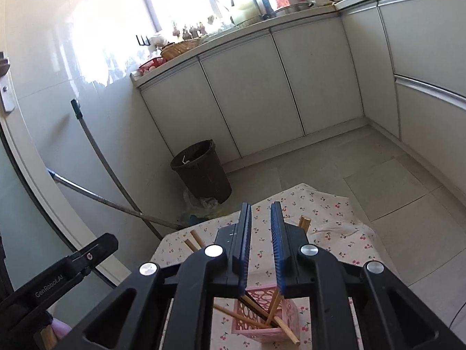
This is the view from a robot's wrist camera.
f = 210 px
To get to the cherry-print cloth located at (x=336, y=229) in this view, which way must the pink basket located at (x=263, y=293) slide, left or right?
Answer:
right
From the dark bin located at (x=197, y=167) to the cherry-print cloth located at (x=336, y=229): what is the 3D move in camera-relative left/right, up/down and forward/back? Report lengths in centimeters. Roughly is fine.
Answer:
46 centimeters to the right, 11 centimeters down, 56 centimeters back
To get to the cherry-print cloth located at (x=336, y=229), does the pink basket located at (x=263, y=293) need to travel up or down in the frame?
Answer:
up
